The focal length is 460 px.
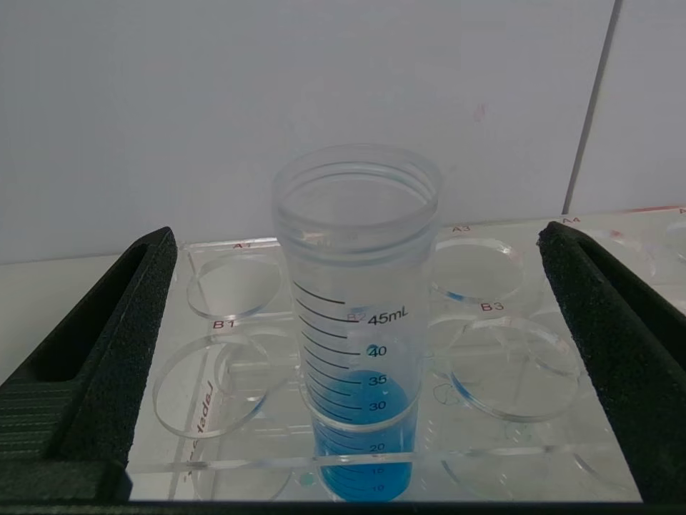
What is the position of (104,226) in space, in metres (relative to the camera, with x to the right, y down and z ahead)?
(-0.162, -0.021, 0.303)

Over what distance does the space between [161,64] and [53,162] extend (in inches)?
3.91

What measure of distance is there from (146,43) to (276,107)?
0.073 m

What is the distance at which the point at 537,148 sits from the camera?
0.267 meters

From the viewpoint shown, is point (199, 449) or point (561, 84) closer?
point (199, 449)

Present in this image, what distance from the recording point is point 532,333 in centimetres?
23.2

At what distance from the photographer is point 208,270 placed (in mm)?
286

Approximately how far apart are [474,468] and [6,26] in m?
0.298

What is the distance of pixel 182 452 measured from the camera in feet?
0.651

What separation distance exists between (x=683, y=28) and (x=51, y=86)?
32.7cm

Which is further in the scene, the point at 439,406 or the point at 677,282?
the point at 677,282

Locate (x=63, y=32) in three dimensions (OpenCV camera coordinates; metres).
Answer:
(-0.142, -0.114, 0.223)

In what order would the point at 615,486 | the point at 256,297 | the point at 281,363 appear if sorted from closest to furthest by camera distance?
the point at 615,486
the point at 281,363
the point at 256,297

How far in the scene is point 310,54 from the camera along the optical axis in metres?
0.233

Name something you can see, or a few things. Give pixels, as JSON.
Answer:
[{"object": "blue-pigment tube", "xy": [360, 344]}]

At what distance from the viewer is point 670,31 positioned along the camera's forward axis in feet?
0.764

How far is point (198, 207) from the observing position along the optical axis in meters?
0.291

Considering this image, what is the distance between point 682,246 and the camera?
28.2cm
